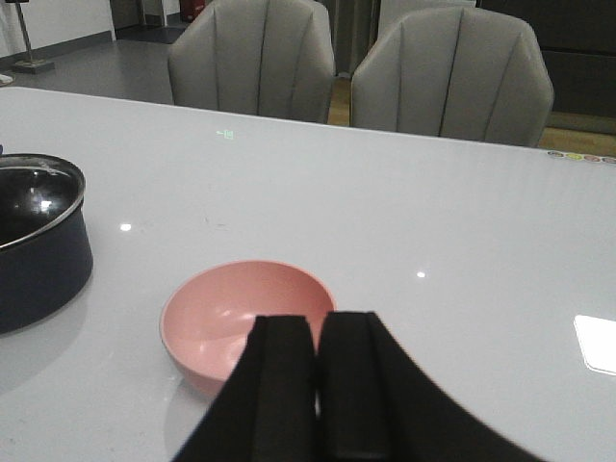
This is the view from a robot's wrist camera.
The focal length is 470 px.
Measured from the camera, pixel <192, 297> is 397 mm away.
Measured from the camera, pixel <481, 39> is 1122 mm away.
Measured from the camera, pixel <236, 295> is 421 mm away.
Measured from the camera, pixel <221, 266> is 417 mm away.
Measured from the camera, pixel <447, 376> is 392 mm away.
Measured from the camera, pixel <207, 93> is 1310 mm away.
